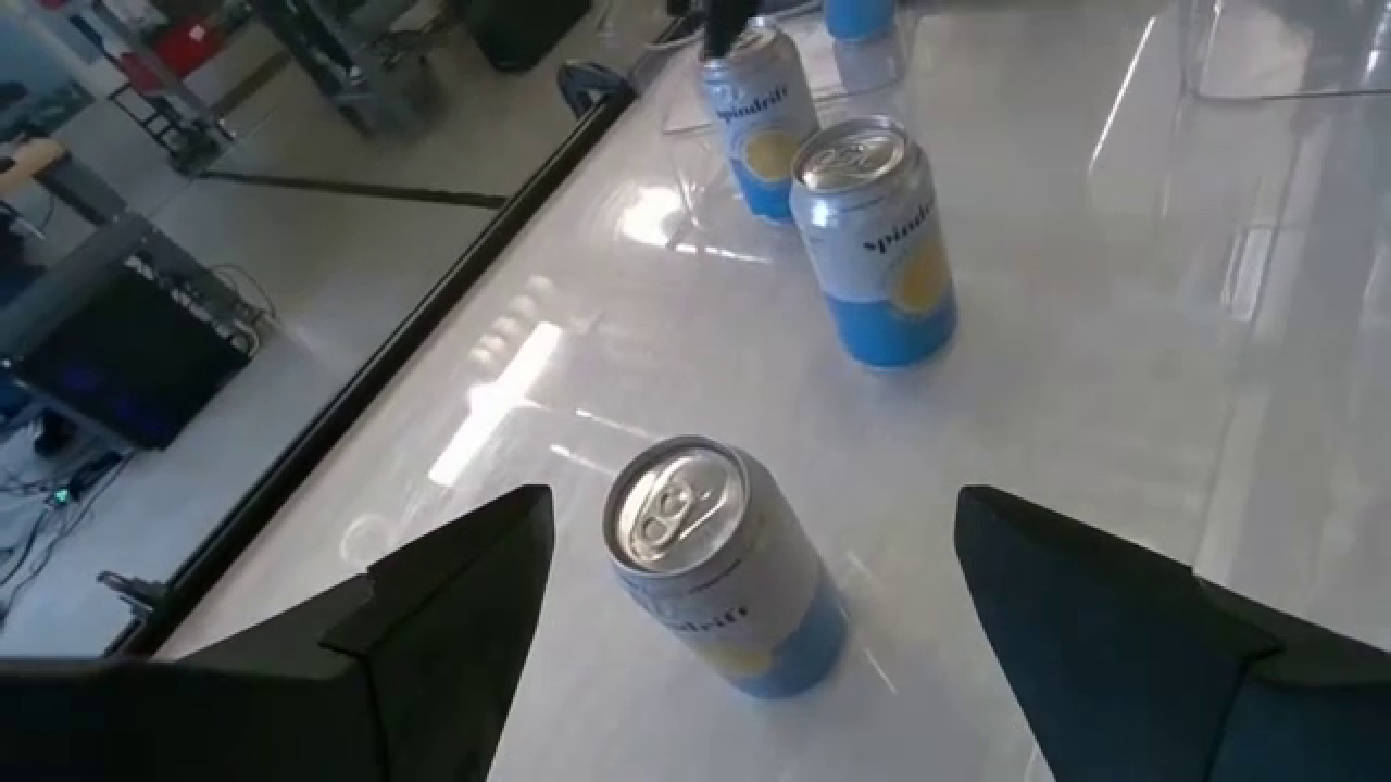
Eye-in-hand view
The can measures 6 centimetres across.
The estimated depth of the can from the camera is 22 centimetres.
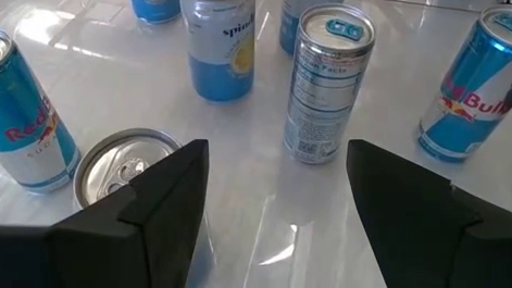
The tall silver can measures 5 centimetres across.
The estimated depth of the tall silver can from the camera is 25 centimetres.
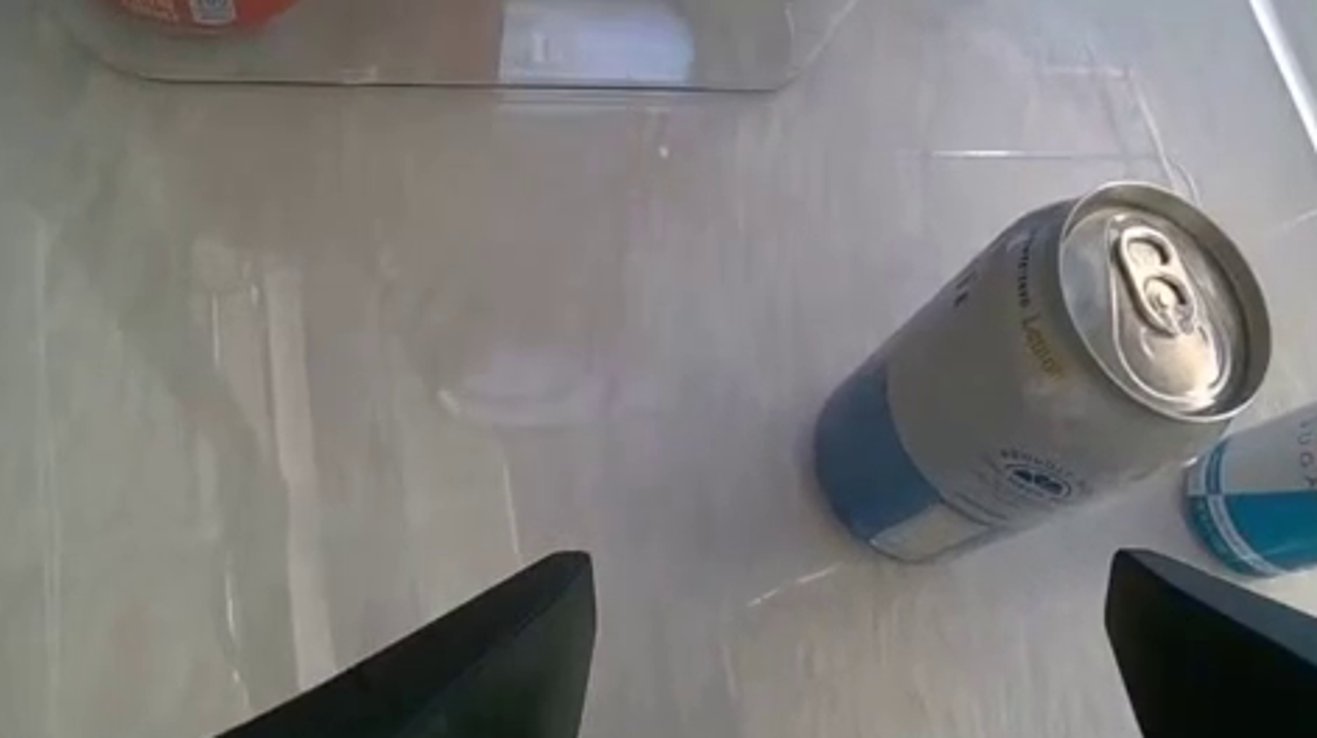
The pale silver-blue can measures 6 centimetres across.
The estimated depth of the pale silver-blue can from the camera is 18 centimetres.
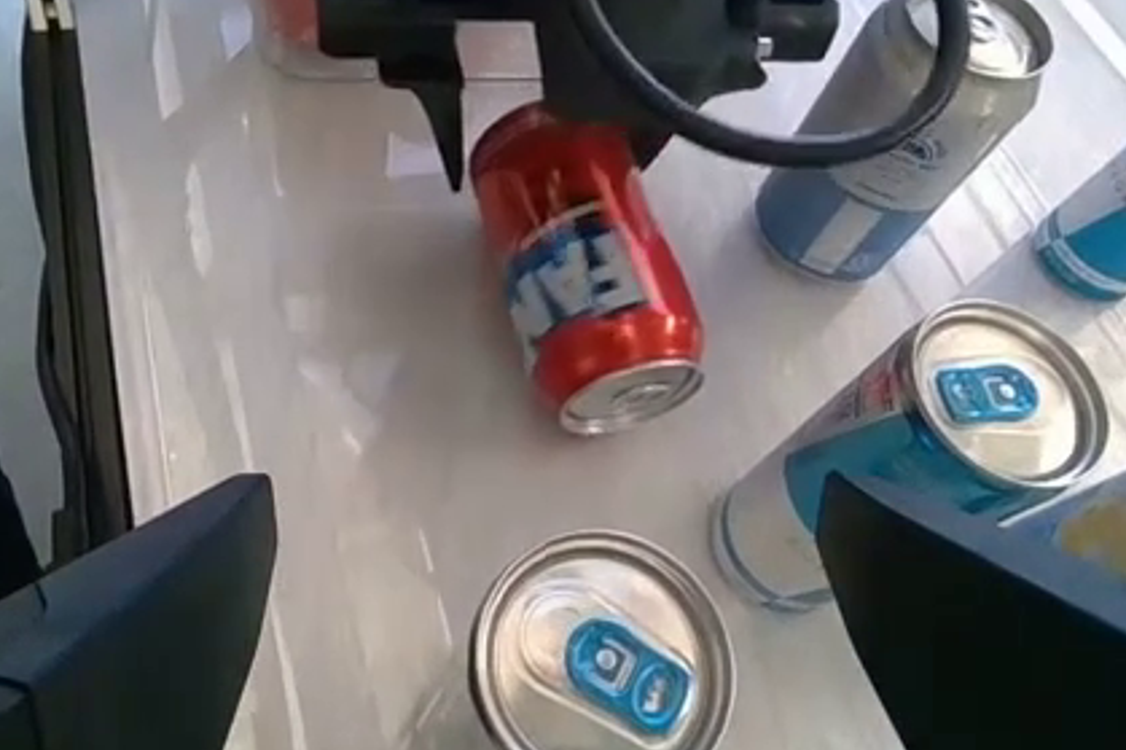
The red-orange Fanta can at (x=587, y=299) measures 6 centimetres across.
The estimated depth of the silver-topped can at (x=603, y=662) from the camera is 17 centimetres.
